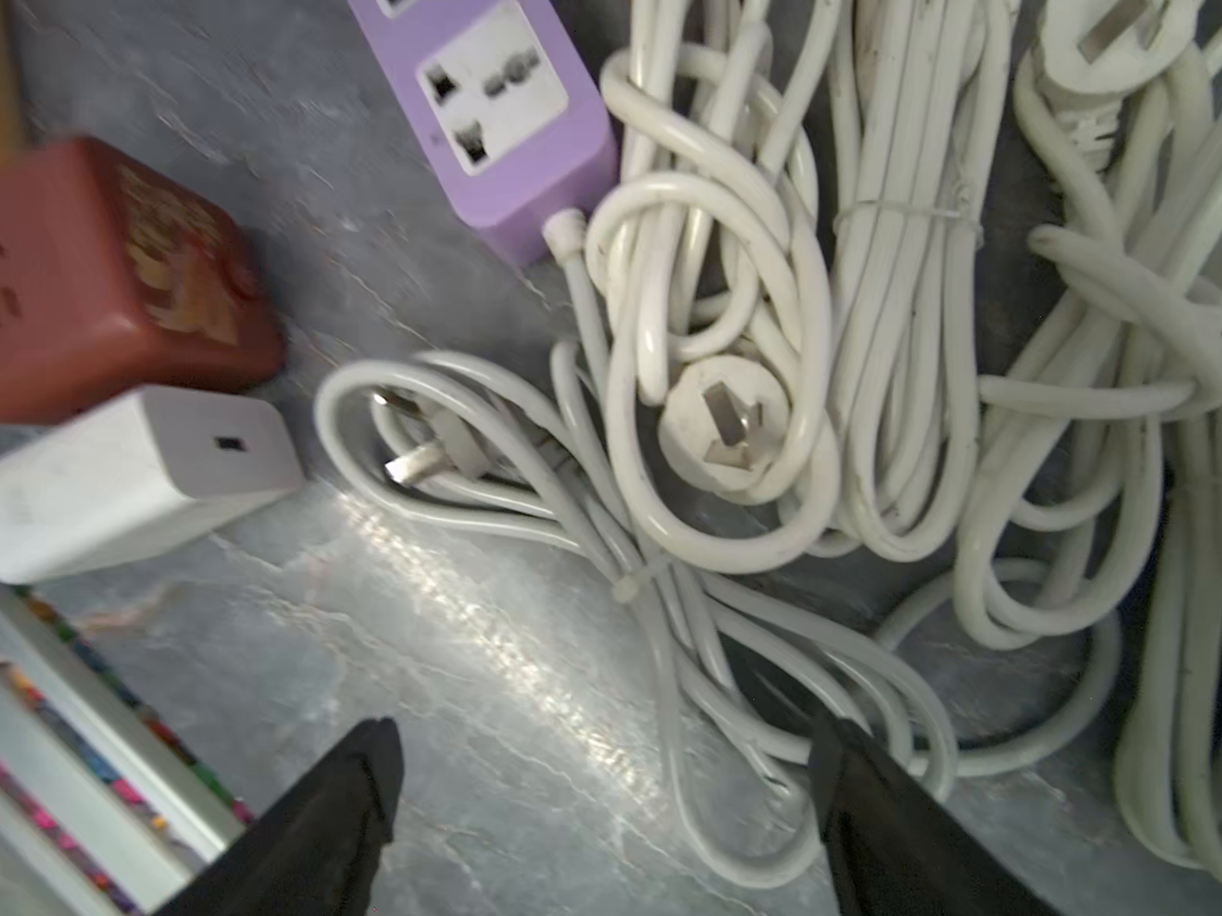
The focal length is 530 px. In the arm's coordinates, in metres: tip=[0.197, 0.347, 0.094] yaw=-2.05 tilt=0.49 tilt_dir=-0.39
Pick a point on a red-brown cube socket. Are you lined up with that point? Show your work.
Red-brown cube socket: at (88, 287)
Going straight down, the gripper lands at: (610, 624)
Offset right in the image ≈ -0.132 m
Offset up in the image ≈ 0.091 m
Image right, in the arm's axes = (cos(yaw), sin(yaw)) = (cos(-2.05), sin(-2.05)) = (-0.461, -0.887)
Image up, in the arm's axes = (-sin(yaw), cos(yaw)) = (0.887, -0.461)
Move = offset right · image right + offset up · image up = -0.132 · (-0.461, -0.887) + 0.091 · (0.887, -0.461) = (0.142, 0.075) m
Goal = tip + move = (0.197, 0.347) + (0.142, 0.075) = (0.339, 0.422) m
Length of the move = √(0.142² + 0.075²) = 0.161 m
Lined up (within 0.02 m)? 0.161 ≥ 0.02, so no
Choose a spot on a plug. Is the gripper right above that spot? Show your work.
Plug: at (499, 99)
Going straight down, the gripper lands at: (610, 624)
Offset right in the image ≈ -0.030 m
Offset up in the image ≈ 0.141 m
Image right, in the arm's axes = (cos(yaw), sin(yaw)) = (cos(-2.05), sin(-2.05)) = (-0.461, -0.887)
Image up, in the arm's axes = (-sin(yaw), cos(yaw)) = (0.887, -0.461)
Move = offset right · image right + offset up · image up = -0.030 · (-0.461, -0.887) + 0.141 · (0.887, -0.461) = (0.139, -0.038) m
Goal = tip + move = (0.197, 0.347) + (0.139, -0.038) = (0.336, 0.309) m
Length of the move = √(0.139² + (-0.038)²) = 0.144 m
Lined up (within 0.02 m)? 0.144 ≥ 0.02, so no
